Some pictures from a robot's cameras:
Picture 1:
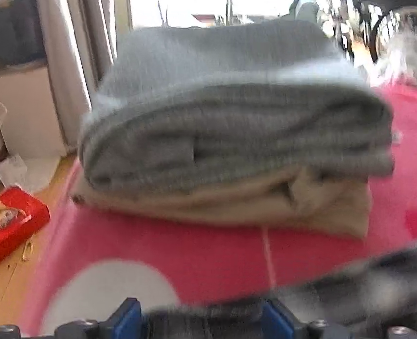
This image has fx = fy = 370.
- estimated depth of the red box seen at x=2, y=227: 874 mm.
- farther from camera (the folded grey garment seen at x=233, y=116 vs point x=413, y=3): Point x=413, y=3.
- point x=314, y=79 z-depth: 234 mm.
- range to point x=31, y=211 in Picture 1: 927 mm.
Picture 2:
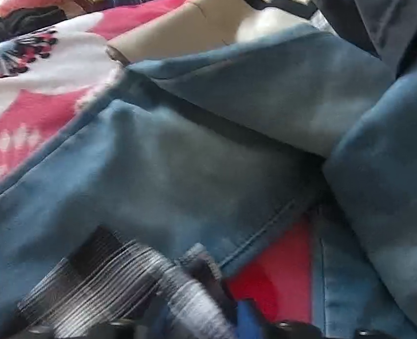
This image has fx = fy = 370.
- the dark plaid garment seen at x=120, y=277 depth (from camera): 181 mm.
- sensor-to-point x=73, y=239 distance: 202 mm.
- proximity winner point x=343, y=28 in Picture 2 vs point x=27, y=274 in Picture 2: Point x=27, y=274 in Picture 2.
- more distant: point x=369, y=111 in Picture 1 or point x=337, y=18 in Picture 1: Point x=337, y=18 in Picture 1.
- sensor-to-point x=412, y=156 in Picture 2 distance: 193 mm.
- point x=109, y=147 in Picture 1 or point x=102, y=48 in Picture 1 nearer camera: Point x=109, y=147 in Picture 1.
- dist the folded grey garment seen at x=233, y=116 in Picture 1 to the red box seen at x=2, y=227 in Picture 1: 882 mm.
